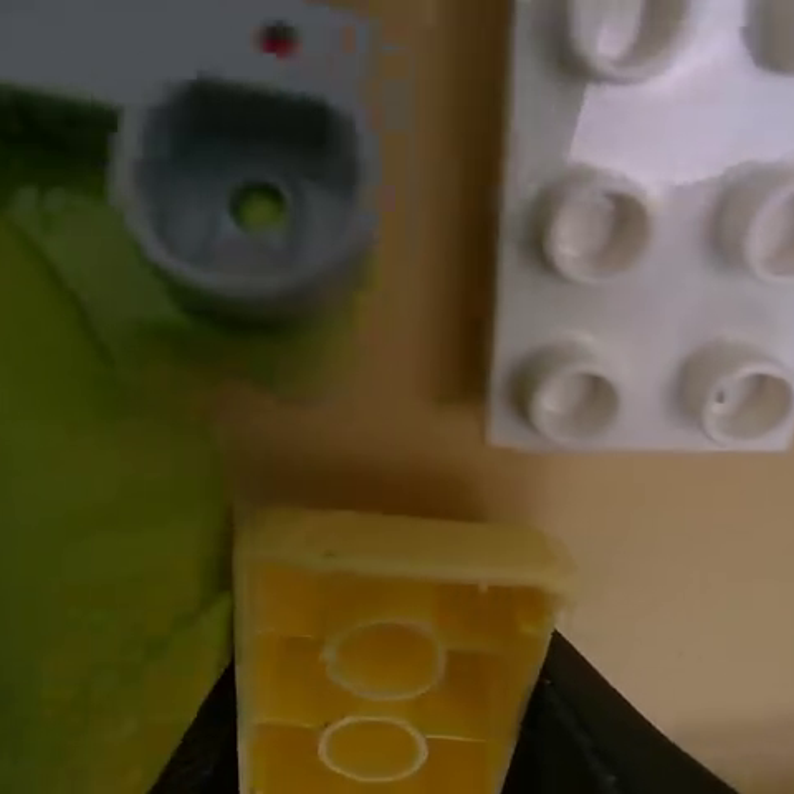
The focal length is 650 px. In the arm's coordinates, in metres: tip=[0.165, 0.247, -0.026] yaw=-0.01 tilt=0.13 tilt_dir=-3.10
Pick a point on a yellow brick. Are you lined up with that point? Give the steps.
Yellow brick: at (384, 660)
Where the gripper would land: (373, 637)
Offset right in the picture ≈ 0.004 m
Offset up in the picture ≈ 0.019 m (measured parallel to the ground, though from here the point appears below the landing spot)
Picture right, in the arm's axes = (cos(yaw), sin(yaw)) = (cos(-0.01), sin(-0.01)) = (1.000, -0.010)
Picture up, in the arm's axes = (-sin(yaw), cos(yaw)) = (0.010, 1.000)
Move = offset right × picture right + offset up × picture up = 0.004 × (1.000, -0.010) + 0.019 × (0.010, 1.000) = (0.004, 0.019) m
New position = tip + move = (0.165, 0.247) + (0.004, 0.019) = (0.169, 0.266) m
Distance to move = √(0.004² + 0.019²) = 0.019 m
Lined up (within 0.02 m)? 0.019 < 0.02, so yes
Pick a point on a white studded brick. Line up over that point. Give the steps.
White studded brick: at (670, 248)
Where the gripper would land: (373, 637)
Offset right in the picture ≈ 0.028 m
Offset up in the picture ≈ 0.060 m
Picture right, in the arm's axes = (cos(yaw), sin(yaw)) = (cos(-0.01), sin(-0.01)) = (1.000, -0.010)
Picture up, in the arm's axes = (-sin(yaw), cos(yaw)) = (0.010, 1.000)
Move = offset right × picture right + offset up × picture up = 0.028 × (1.000, -0.010) + 0.060 × (0.010, 1.000) = (0.029, 0.060) m
New position = tip + move = (0.165, 0.247) + (0.029, 0.060) = (0.194, 0.307) m
Distance to move = √(0.029² + 0.060²) = 0.067 m
Already lined up (within 0.02 m)? 0.067 ≥ 0.02, so no
